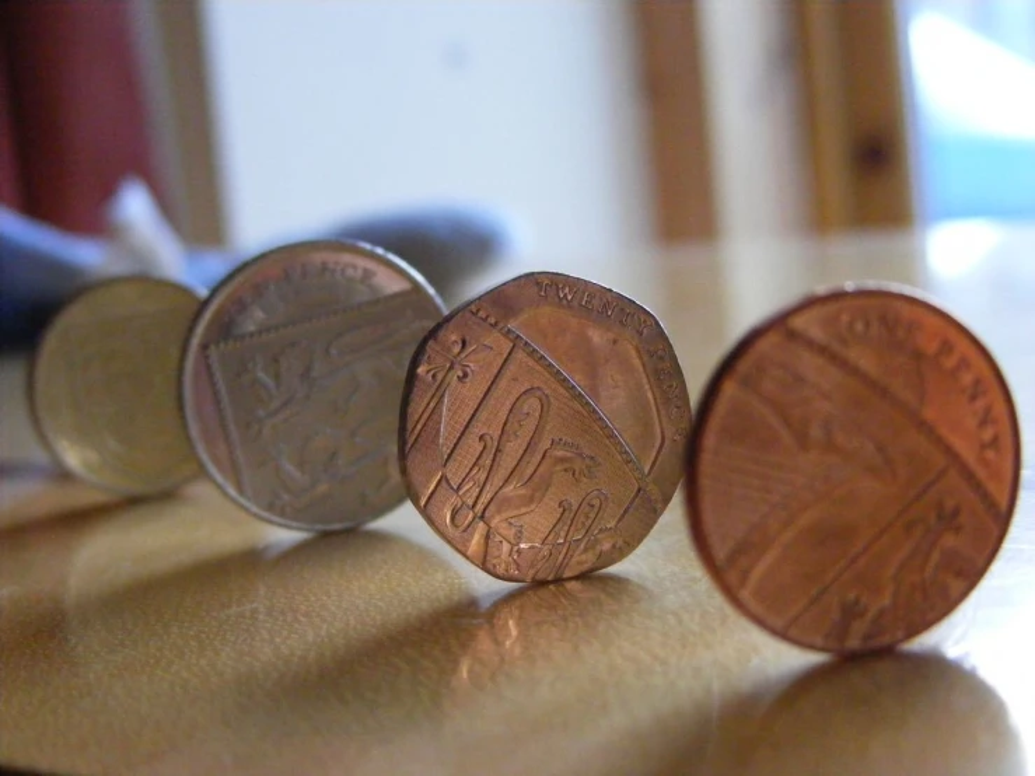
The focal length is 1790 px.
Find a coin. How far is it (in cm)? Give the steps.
Location: (852, 468)
Opposite edges: (801, 645), (905, 292)
Apparent size = sqrt((905 - 801)**2 + (645 - 292)**2) = 368 px
True size ~ 2.0 cm
Depth = focal length * true size / apparent size = 1790 * 2.0 / 368 = 9.7 cm
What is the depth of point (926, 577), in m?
0.098
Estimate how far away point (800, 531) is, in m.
0.097
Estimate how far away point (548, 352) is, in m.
0.111
